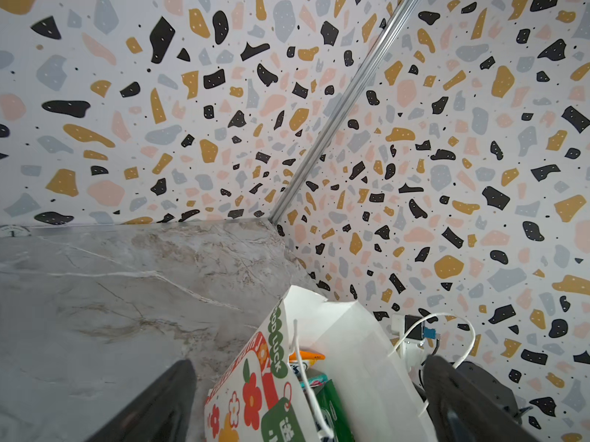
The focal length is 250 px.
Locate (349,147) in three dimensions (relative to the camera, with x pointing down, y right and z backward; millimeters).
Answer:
(-205, 166, -755)

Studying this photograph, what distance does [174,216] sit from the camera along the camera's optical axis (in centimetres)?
64.6

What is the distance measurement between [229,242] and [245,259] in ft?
0.201

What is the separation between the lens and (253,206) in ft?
2.707

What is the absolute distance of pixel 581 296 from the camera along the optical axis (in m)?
0.471

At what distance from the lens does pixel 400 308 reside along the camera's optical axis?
2.248ft

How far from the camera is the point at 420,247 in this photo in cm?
65.3

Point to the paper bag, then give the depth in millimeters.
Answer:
[347, 344], 357 millimeters

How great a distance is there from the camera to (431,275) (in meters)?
0.639

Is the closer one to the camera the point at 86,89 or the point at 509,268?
the point at 86,89

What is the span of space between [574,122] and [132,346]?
904 mm

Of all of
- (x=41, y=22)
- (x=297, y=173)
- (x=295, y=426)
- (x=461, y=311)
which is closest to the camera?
(x=295, y=426)

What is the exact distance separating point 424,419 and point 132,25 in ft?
2.061

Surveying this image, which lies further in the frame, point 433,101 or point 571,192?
point 433,101

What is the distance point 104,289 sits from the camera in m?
0.433

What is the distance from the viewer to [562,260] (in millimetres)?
489

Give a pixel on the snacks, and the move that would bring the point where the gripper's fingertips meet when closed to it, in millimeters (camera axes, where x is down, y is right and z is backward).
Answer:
(331, 400), offset (193, 49, -261)

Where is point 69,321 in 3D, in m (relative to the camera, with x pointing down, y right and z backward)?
(0.137, -0.327, -0.377)

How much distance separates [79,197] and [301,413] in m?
0.525
